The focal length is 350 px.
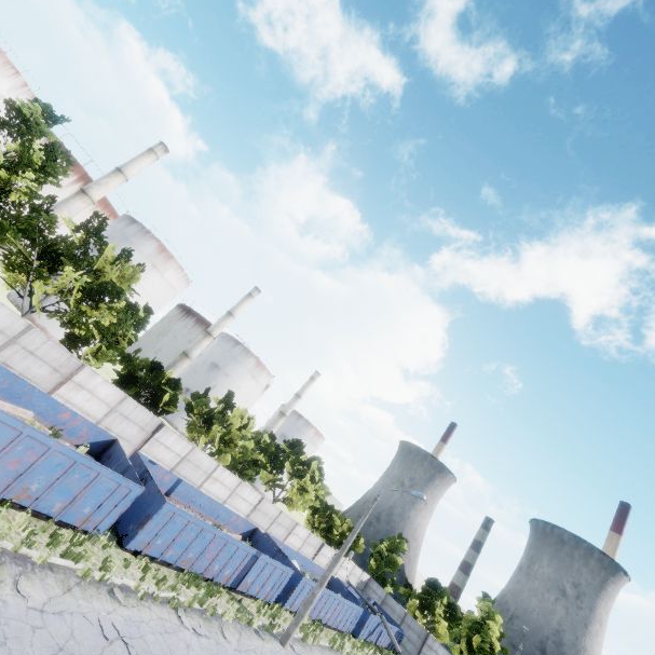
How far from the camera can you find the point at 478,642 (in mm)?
37703

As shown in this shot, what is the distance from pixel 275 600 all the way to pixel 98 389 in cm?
1716

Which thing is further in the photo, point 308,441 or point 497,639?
point 308,441

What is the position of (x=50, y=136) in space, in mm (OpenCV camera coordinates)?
(-14227, -9775, 17365)

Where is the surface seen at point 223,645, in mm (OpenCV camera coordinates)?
(-4128, 12559, 13776)

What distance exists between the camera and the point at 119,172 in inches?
1596

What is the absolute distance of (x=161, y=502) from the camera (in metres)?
14.6

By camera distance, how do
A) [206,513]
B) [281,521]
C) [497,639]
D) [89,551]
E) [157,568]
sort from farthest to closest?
[497,639]
[281,521]
[206,513]
[157,568]
[89,551]

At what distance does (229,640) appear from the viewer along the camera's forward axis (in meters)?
14.3

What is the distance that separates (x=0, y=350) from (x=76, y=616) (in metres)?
11.6

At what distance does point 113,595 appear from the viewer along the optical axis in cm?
1116

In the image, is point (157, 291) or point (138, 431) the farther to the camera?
point (157, 291)

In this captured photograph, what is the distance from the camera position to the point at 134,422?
64.9 feet

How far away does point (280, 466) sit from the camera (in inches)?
1431

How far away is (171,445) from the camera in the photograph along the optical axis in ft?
70.5

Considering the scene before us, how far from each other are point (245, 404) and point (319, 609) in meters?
40.7

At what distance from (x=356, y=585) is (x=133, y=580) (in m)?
39.0

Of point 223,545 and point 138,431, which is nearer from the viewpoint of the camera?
point 223,545

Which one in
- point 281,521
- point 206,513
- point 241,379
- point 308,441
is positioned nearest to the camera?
point 206,513

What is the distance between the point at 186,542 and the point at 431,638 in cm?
3831

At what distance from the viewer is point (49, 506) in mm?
11616

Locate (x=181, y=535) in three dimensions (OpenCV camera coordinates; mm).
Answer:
(-6556, 9301, 15507)

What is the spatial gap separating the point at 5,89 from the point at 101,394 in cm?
3679
